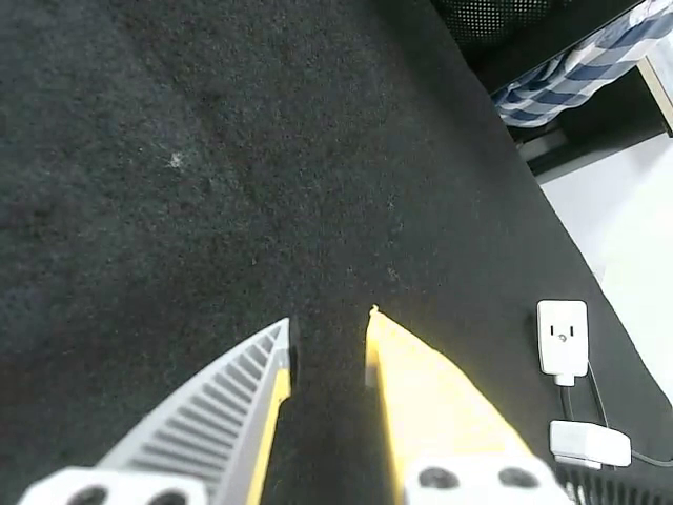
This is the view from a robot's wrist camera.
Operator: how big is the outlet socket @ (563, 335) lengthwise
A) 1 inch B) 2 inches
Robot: B
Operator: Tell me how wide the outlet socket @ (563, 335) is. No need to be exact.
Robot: 1 inch.
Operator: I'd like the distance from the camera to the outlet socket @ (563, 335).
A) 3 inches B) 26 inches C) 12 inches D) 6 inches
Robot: C
